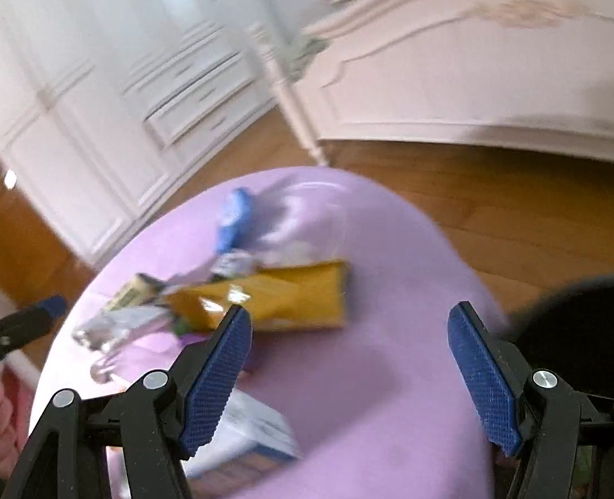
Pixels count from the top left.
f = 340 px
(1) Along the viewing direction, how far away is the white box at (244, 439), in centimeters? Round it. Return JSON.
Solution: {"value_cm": 16}
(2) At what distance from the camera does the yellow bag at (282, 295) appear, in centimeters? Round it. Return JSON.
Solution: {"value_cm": 24}
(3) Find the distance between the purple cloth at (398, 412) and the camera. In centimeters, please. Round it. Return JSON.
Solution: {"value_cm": 17}
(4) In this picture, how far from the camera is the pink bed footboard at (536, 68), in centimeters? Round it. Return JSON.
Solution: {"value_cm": 62}
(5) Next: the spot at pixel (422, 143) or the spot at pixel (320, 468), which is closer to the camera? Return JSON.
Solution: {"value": "spot at pixel (320, 468)"}
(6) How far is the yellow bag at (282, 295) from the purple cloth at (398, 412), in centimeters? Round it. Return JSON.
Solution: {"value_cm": 11}
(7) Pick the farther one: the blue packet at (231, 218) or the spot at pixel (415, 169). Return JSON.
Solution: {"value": "spot at pixel (415, 169)"}
